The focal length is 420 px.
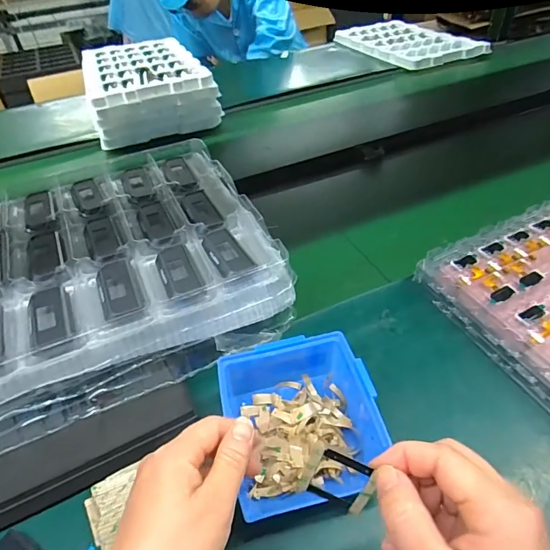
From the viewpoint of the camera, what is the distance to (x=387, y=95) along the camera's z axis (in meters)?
1.10

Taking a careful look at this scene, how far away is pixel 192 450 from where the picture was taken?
0.26 meters

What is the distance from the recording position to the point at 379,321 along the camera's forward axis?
0.48m

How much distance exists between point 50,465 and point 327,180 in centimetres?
59.2

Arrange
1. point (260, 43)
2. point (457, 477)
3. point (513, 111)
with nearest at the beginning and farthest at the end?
point (457, 477), point (513, 111), point (260, 43)

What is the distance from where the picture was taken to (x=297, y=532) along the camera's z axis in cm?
33.8

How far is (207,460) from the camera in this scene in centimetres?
27.0

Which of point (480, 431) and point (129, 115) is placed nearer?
point (480, 431)

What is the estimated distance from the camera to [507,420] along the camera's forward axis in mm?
402

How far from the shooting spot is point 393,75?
1.08 metres

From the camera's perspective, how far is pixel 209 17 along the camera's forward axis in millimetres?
1405

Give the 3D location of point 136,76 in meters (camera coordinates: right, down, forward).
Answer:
(-0.290, -0.415, 0.877)

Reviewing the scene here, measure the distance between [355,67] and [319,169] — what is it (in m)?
0.66

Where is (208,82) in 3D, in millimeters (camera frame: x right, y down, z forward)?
(-134, -389, 846)

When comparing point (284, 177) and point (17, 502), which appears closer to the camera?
point (17, 502)

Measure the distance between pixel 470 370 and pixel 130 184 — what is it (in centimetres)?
45.9

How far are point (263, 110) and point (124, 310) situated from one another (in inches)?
27.87

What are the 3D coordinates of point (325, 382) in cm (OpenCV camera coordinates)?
(5.1, 10.9, 42.7)

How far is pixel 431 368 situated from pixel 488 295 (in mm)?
110

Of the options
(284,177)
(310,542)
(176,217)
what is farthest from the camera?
(284,177)

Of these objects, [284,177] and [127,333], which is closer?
[127,333]

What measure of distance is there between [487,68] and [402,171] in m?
0.57

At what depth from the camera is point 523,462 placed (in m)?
0.38
